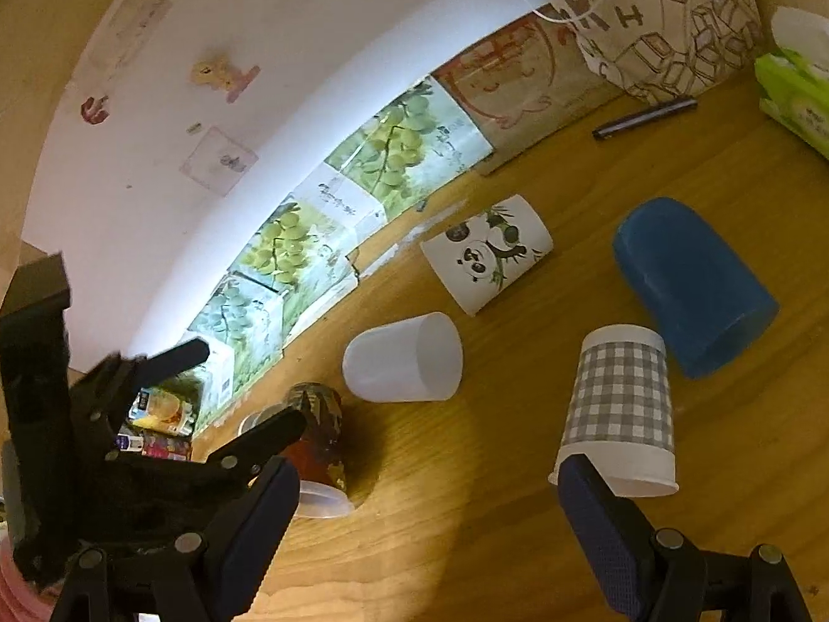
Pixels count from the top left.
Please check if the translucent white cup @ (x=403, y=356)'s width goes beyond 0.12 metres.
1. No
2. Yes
1
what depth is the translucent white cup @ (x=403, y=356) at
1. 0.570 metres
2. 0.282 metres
2
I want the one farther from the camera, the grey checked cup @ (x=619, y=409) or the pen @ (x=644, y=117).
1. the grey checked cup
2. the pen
2
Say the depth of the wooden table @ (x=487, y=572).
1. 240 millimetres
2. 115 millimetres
1
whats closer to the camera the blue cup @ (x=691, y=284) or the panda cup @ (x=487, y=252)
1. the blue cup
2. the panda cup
1
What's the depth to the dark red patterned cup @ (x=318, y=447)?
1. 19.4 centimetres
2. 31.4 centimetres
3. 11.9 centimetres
2
